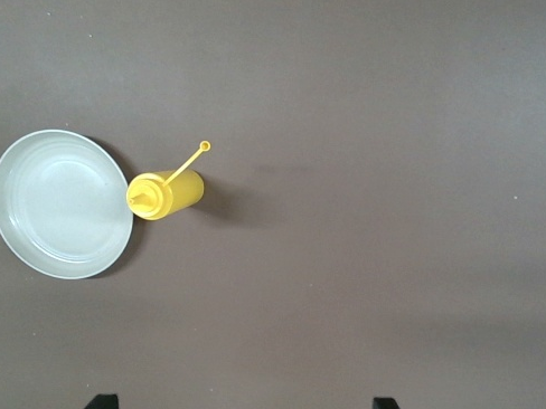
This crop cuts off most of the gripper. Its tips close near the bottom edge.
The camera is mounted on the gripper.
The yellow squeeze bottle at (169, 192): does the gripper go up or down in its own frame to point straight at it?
up
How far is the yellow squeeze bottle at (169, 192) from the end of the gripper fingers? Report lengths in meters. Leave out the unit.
0.315
